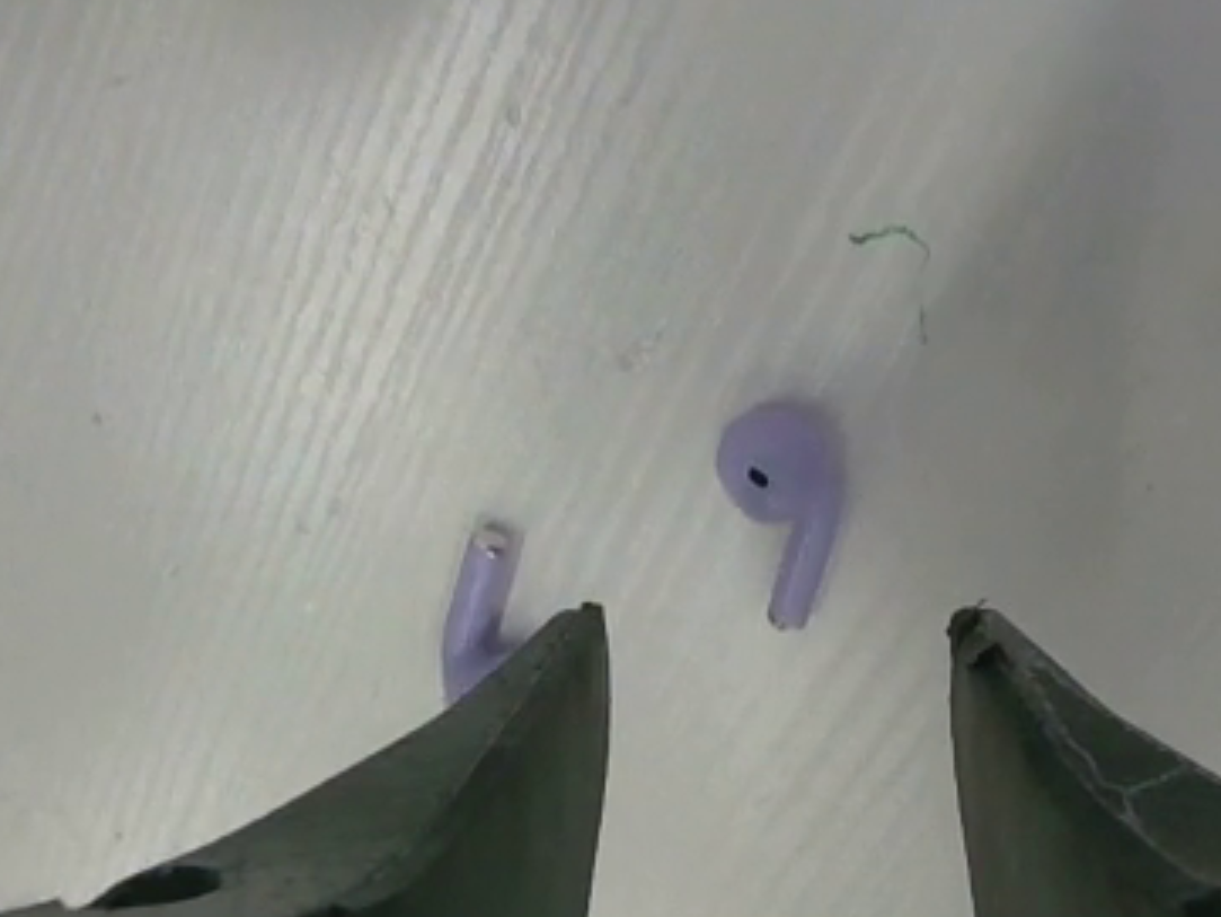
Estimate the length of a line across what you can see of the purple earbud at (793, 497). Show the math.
Physical span ≈ 2.6 cm
Edge pixels: (761, 408), (823, 580)
Span in pixels = sqrt((823 - 761)^2 + (580 - 408)^2) = 183 px
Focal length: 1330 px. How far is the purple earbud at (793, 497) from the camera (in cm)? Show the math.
Depth = focal length * physical span / span in pixels = 1330 * 2.6 / 183 = 18.9 cm
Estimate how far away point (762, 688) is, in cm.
19.9
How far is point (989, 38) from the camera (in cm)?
16.6
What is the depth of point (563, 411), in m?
0.187
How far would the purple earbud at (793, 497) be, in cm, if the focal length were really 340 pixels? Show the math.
Depth = focal length * physical span / span in pixels = 340 * 2.6 / 183 = 4.8 cm
